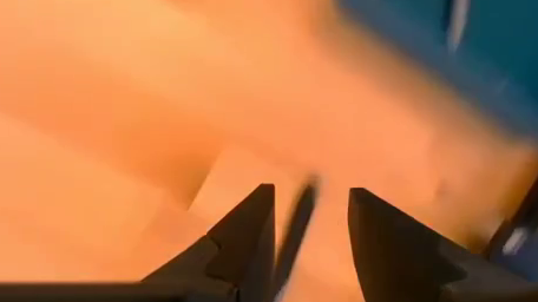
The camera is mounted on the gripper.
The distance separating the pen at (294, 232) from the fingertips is 126 mm.
